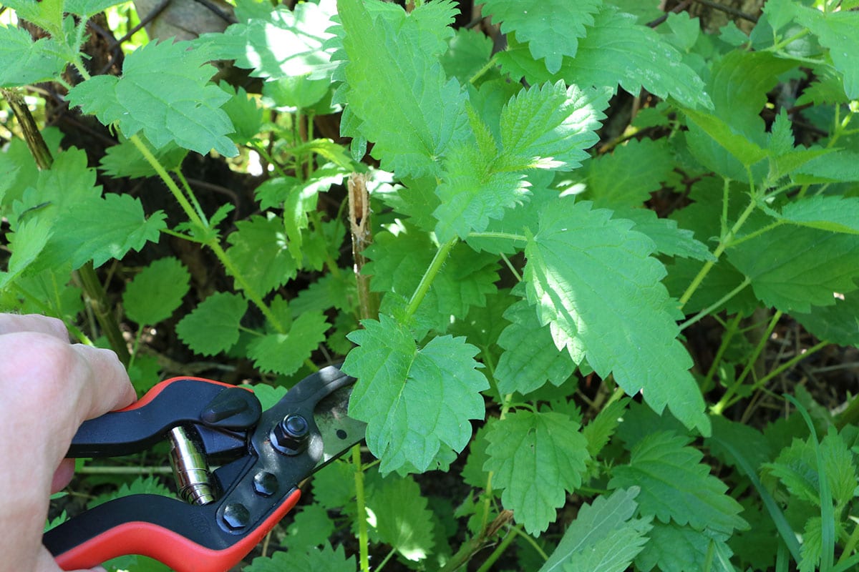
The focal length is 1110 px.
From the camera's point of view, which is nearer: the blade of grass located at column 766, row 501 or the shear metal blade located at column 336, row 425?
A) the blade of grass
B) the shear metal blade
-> B
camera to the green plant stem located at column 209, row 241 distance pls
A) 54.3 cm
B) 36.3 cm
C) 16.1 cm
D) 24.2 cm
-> A
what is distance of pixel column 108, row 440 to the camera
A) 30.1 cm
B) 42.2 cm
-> B
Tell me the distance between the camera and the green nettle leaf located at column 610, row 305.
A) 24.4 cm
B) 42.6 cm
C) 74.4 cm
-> B
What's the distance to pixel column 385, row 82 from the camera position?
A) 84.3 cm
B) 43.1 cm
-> B
